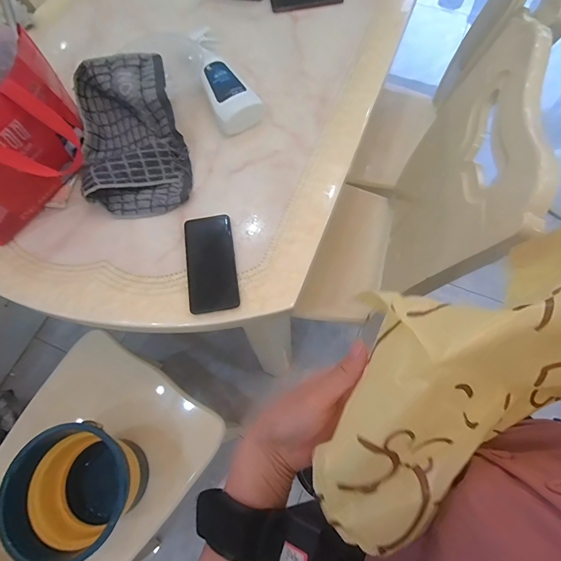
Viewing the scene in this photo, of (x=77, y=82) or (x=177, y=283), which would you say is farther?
(x=77, y=82)

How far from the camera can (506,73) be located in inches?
22.02

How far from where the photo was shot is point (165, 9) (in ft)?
2.756

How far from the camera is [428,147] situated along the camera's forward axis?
95.0 cm

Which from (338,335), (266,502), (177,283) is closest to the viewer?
(266,502)

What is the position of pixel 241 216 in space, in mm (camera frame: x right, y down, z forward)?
(-67, -109, 612)

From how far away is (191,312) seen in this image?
1.798 feet

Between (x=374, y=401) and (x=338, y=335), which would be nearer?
(x=374, y=401)

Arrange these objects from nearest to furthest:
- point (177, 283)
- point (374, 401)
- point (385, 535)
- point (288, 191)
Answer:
point (374, 401)
point (385, 535)
point (177, 283)
point (288, 191)

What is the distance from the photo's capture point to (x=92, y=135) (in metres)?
0.658

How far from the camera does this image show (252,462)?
27.2 centimetres

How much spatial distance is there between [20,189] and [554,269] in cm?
70.7

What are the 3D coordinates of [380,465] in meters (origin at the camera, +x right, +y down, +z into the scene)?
(0.059, 0.110, 0.212)

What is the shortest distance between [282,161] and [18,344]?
1.257 m

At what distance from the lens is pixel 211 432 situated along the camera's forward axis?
2.744 ft

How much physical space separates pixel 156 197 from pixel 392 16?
703 millimetres

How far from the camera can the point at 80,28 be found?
33.61 inches

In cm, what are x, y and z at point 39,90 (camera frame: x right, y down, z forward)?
(-38.4, -30.3, 56.9)

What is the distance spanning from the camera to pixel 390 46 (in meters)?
0.785

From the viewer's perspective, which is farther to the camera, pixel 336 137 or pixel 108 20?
pixel 108 20

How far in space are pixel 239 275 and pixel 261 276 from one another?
0.116ft

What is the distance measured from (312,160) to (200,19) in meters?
0.483

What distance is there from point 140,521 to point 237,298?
564 millimetres
